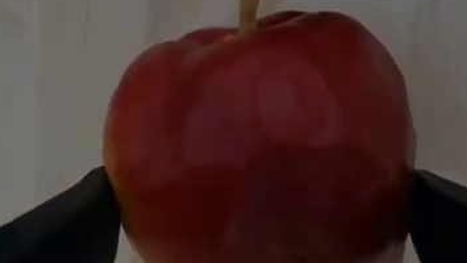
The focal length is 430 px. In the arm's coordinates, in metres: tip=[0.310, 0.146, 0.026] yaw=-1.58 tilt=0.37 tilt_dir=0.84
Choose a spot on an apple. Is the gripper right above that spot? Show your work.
Apple: pixel (255, 150)
Where the gripper would land: (269, 187)
Error right in the picture ≈ 0.003 m
Error up in the picture ≈ 0.015 m
Picture right, in the arm's axes = (cos(yaw), sin(yaw)) = (cos(-1.58), sin(-1.58)) = (-0.009, -1.000)
Picture up, in the arm's axes = (-sin(yaw), cos(yaw)) = (1.000, -0.009)
Move = error right * picture right + error up * picture up = 0.003 * (-0.009, -1.000) + 0.015 * (1.000, -0.009) = (0.015, -0.003) m
Target = tip + move = (0.310, 0.146) + (0.015, -0.003) = (0.325, 0.143) m
Distance to move = sqrt(0.015^2 + (-0.003)^2) = 0.015 m
Lined up (within 0.02 m)? 0.015 < 0.02, so yes
